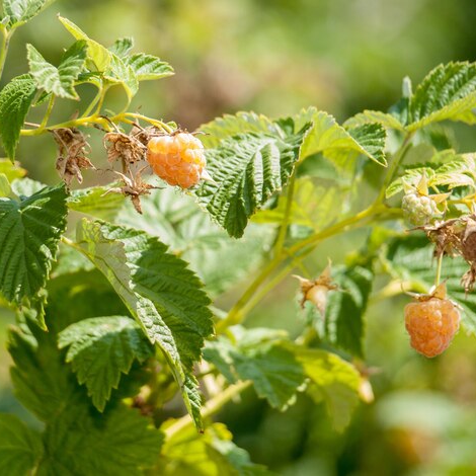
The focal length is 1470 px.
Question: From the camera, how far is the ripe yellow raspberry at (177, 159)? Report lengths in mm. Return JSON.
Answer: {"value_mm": 425}

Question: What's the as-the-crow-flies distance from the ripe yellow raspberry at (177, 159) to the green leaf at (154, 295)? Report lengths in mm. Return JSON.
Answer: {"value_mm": 45}

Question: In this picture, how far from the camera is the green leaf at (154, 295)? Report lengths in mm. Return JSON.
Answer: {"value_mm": 445}

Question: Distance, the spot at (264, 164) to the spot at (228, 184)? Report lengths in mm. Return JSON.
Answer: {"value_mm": 14}

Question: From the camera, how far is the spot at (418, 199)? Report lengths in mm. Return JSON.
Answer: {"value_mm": 444}

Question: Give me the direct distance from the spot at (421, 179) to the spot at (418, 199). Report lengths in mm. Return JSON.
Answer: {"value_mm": 9}

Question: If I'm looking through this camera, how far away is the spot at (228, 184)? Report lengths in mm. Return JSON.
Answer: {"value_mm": 450}

